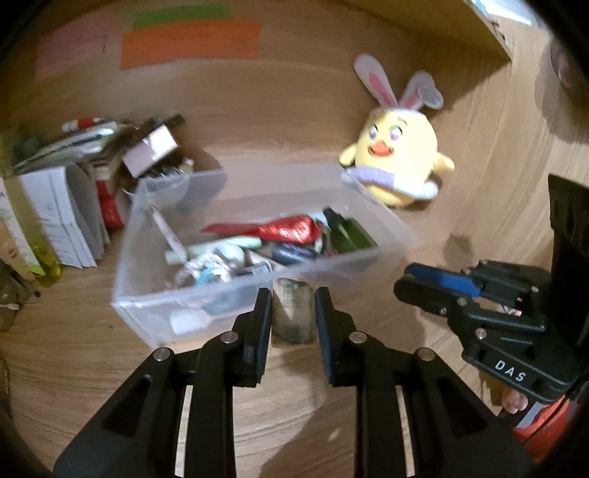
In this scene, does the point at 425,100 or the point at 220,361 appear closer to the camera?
the point at 220,361

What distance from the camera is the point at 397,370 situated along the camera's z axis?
64 mm

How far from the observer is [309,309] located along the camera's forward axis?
117 millimetres

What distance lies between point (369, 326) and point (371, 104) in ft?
1.299

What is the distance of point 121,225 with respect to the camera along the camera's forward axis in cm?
25.3

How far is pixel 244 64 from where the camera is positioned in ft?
0.845

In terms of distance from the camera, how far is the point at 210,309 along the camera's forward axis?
0.481 ft

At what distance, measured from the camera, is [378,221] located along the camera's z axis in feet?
0.808

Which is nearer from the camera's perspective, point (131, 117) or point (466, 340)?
point (466, 340)

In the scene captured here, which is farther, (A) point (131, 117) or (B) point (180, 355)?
(A) point (131, 117)

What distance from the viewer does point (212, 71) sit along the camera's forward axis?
247 millimetres

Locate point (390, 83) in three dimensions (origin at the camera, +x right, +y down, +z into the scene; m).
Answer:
(0.190, -0.306, 0.342)

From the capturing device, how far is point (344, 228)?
0.276 meters

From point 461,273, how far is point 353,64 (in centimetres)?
37.6

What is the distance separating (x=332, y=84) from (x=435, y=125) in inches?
8.25

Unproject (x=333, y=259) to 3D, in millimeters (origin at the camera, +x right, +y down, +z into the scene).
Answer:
(29, 16, 164)

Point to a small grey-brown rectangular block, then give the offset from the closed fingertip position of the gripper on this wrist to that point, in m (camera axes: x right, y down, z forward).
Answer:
(293, 313), offset (0.000, 0.005, -0.016)

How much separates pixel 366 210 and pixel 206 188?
0.193 metres

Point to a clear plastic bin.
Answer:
[236,299]
